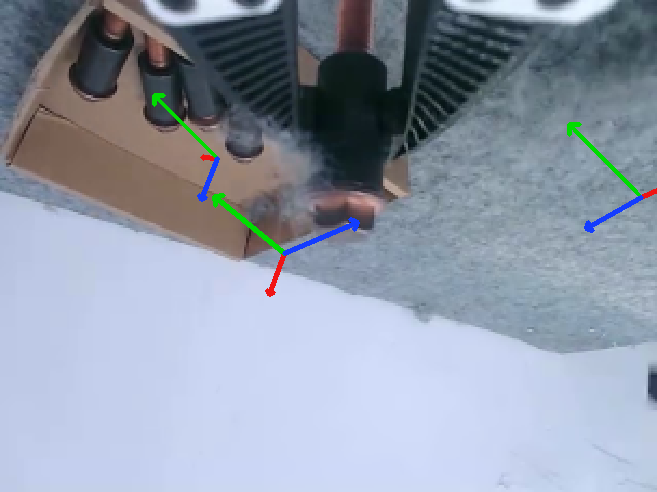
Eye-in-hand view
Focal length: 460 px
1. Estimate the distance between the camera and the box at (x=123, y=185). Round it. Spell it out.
thirty-three centimetres
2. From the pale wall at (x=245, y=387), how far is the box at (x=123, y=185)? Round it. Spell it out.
twenty-four centimetres
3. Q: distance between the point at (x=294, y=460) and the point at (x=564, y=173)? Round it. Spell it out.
thirty-six centimetres
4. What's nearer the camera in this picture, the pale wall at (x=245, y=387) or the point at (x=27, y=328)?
the point at (x=27, y=328)
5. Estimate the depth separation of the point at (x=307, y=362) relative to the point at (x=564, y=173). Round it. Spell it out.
nineteen centimetres
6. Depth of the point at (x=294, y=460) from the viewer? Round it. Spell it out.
forty-six centimetres
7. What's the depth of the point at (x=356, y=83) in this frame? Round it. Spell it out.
twelve centimetres
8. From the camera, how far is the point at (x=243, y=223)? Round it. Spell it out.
thirty-nine centimetres
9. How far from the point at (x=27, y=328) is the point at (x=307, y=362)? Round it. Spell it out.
twenty-six centimetres
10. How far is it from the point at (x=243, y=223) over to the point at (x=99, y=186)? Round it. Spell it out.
eleven centimetres
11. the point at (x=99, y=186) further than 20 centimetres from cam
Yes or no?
yes
